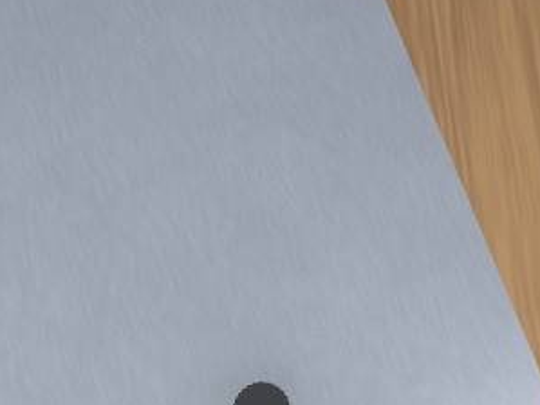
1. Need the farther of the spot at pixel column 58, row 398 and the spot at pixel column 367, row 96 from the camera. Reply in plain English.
The farther one is the spot at pixel column 367, row 96.
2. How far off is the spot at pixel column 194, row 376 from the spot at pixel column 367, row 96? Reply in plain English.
My estimate is 228 millimetres.
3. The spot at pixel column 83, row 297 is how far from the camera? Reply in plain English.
379 millimetres or so.
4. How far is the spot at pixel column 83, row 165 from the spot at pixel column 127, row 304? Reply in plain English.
My estimate is 99 millimetres.
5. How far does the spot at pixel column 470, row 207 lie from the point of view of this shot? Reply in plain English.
The depth is 409 millimetres.
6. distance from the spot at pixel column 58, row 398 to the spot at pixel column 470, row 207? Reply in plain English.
My estimate is 298 millimetres.
